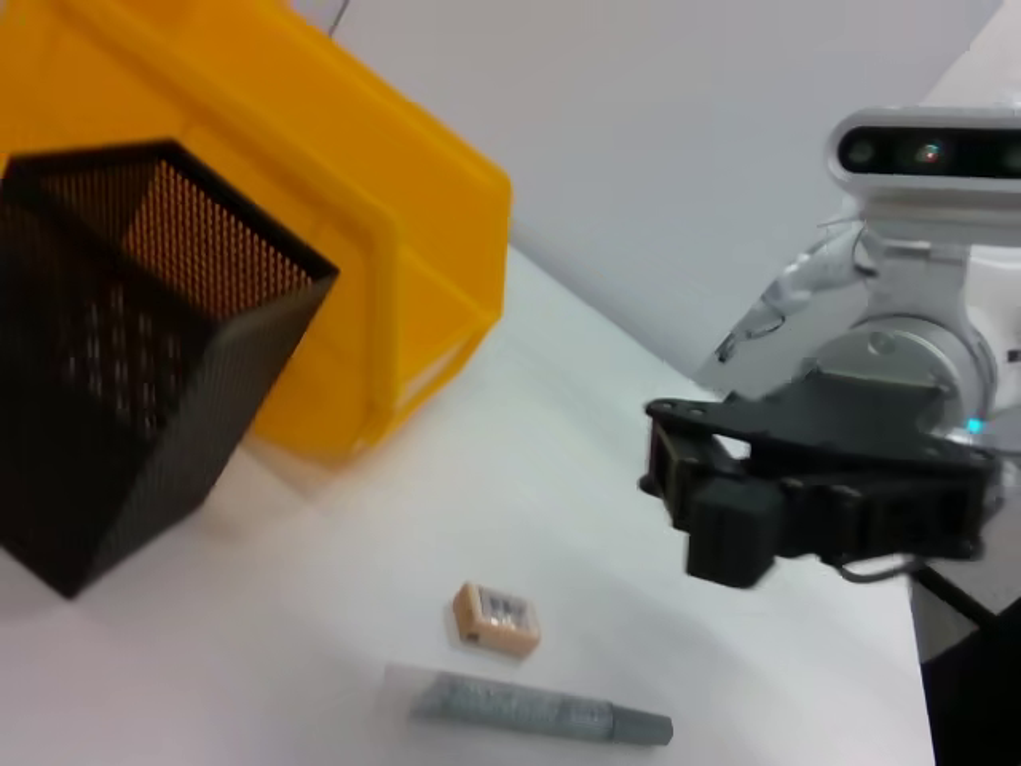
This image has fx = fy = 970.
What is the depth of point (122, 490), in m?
0.276
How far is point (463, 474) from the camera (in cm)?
47.7
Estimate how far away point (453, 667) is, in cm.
36.7
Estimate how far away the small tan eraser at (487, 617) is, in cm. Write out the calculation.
Physical size: about 3.6 cm
Opposite edges: (453, 608), (539, 632)
Apparent size = sqrt((539 - 453)^2 + (632 - 608)^2) = 89 px
Distance from the camera = focal length * physical size / apparent size = 970 * 3.6 / 89 = 39.2 cm
